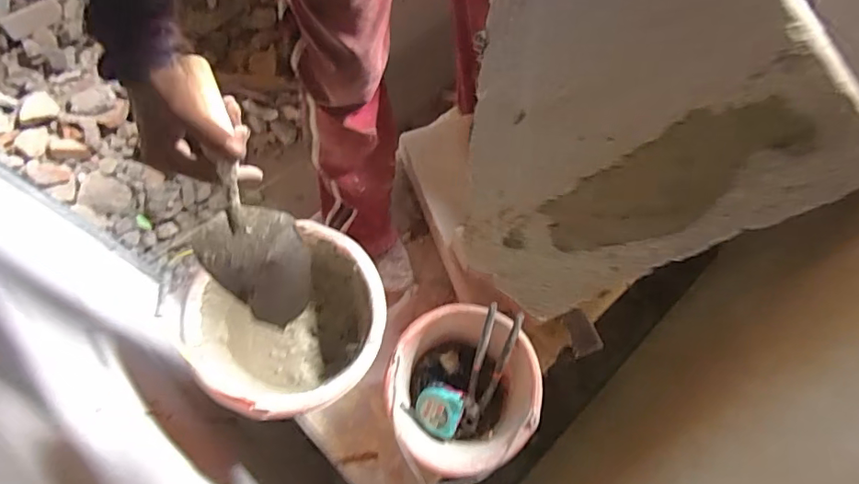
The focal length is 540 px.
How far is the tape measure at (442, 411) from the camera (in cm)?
89.5
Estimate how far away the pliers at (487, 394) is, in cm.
87.3
